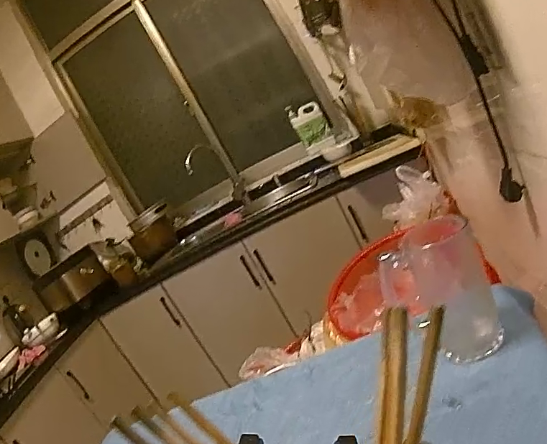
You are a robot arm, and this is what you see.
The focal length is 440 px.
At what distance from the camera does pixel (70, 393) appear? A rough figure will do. I'd estimate 1.4 meters.
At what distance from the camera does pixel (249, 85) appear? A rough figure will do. I'd estimate 2.1 meters.
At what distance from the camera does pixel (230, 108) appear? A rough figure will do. I'd estimate 2.1 meters.
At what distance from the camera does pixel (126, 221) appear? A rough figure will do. I'd estimate 2.2 meters.
